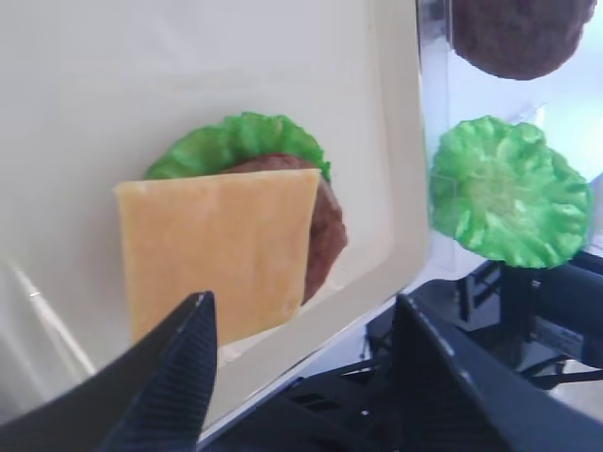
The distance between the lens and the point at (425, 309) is 107 mm.
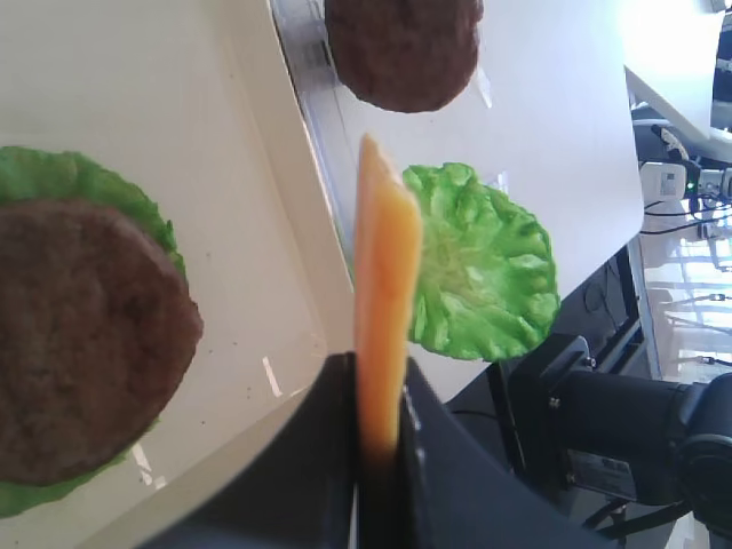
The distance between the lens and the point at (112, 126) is 229 mm.
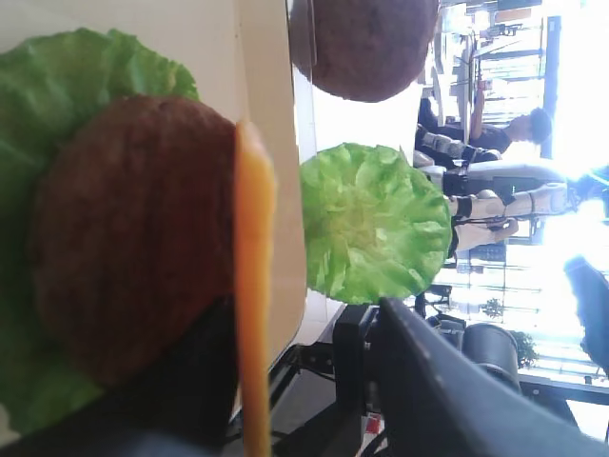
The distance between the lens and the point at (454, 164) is 1648 mm.
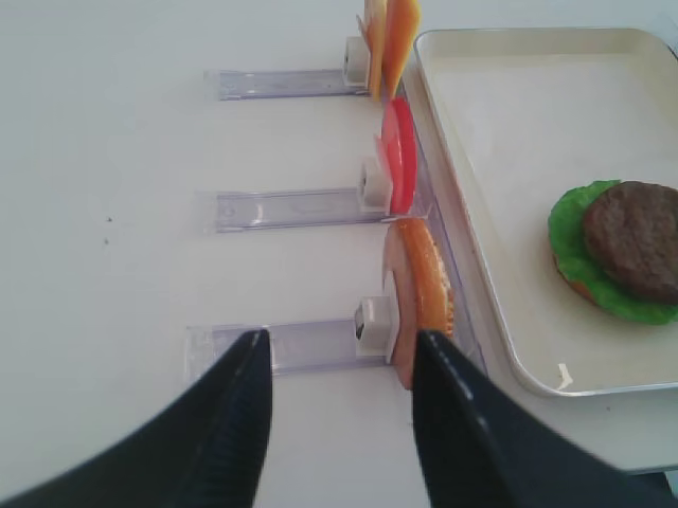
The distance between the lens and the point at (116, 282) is 355 mm.
